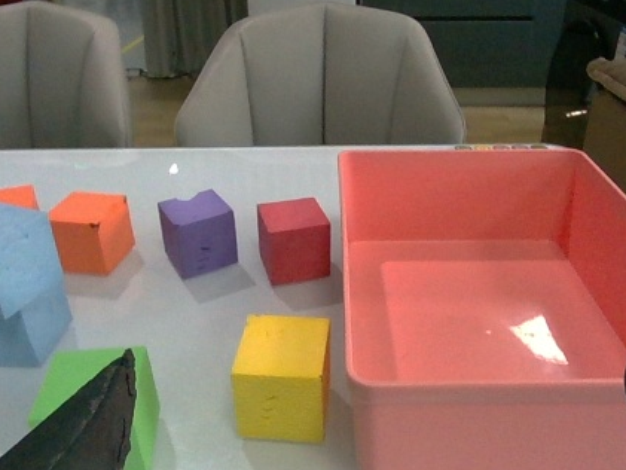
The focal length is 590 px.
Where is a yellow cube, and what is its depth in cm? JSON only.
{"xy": [283, 375], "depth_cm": 38.1}
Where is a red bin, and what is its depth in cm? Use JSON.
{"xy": [501, 457], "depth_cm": 34.6}
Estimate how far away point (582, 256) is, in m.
0.571
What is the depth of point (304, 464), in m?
0.397
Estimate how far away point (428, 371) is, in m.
0.470
